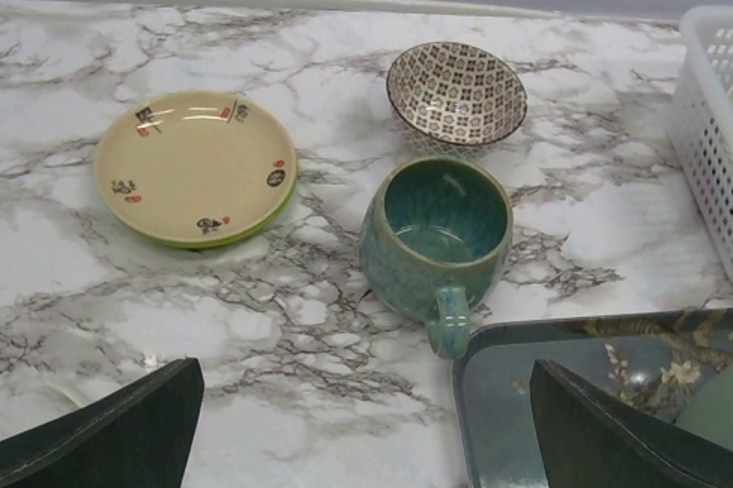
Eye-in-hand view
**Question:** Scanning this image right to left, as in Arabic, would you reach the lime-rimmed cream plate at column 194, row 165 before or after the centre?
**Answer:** After

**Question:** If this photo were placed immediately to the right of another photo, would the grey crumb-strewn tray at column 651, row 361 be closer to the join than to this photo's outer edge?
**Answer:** No

